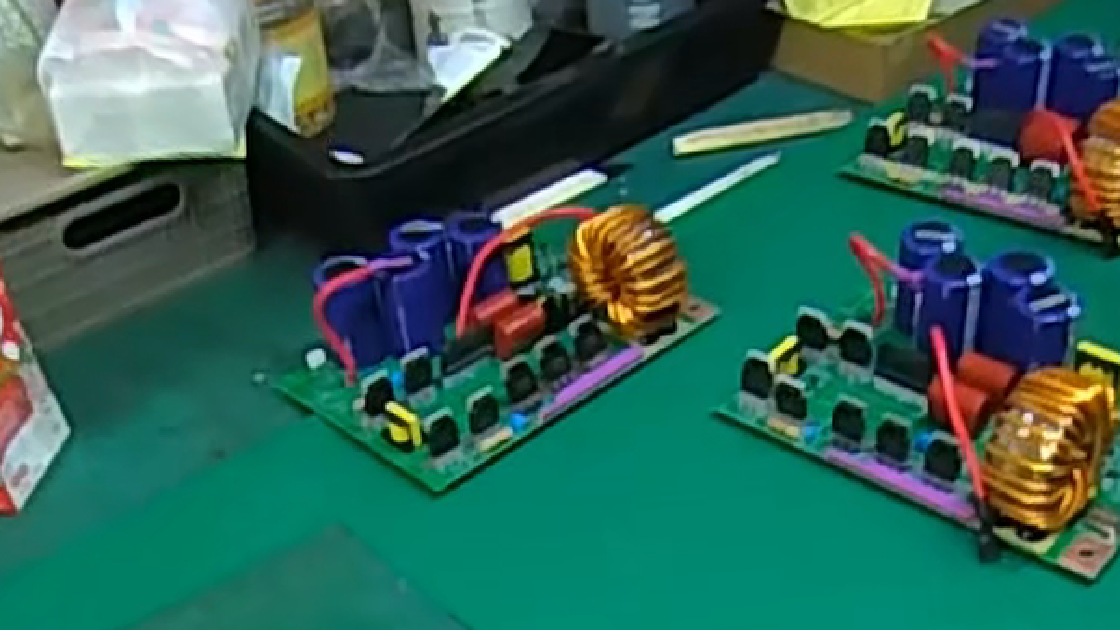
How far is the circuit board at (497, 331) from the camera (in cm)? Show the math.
Edges: (317, 419), (650, 210)
Physical size ≈ 20.3 cm
Size in pixels = √((650 - 317)² + (419 - 210)²) = 393 px
Focal length ≈ 1390 px
Depth = focal length · physical size / size in pixels = 1390 · 20.3 / 393 = 71.8 cm
